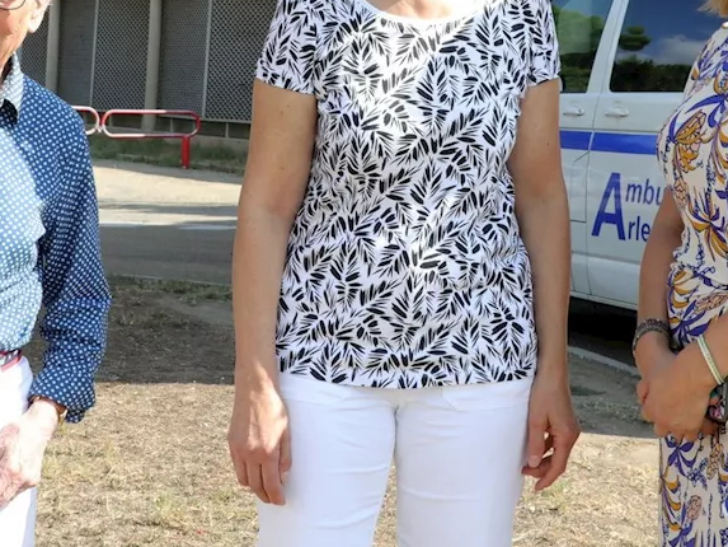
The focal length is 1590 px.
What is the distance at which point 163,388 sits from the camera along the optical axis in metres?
7.47

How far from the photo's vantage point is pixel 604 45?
8182mm

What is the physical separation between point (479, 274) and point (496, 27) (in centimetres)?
43

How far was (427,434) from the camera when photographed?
9.01ft

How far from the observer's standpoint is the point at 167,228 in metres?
15.8

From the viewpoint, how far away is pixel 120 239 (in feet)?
47.4

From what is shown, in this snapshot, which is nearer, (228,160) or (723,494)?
(723,494)

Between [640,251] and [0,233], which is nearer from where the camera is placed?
[0,233]

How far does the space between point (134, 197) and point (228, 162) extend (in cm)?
812

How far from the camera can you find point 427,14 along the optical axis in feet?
8.96

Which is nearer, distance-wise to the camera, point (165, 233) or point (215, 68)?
point (165, 233)

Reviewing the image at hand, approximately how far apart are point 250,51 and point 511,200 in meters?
29.2

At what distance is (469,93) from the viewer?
8.87 feet

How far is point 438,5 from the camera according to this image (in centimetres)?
274

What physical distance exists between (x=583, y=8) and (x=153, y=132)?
79.4 ft

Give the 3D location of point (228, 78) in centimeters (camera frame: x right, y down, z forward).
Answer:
(-274, -394, 3199)

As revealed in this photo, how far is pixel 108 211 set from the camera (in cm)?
1752

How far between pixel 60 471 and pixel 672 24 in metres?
3.79

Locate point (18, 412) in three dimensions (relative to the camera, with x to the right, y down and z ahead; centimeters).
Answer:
(-59, 24, 271)

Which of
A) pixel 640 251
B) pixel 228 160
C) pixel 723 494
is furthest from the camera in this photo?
pixel 228 160

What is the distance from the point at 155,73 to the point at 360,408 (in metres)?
32.2

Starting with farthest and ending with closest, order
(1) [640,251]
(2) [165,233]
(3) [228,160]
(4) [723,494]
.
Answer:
(3) [228,160], (2) [165,233], (1) [640,251], (4) [723,494]

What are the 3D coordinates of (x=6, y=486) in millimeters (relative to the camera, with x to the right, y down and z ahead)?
(-587, 349, 2634)
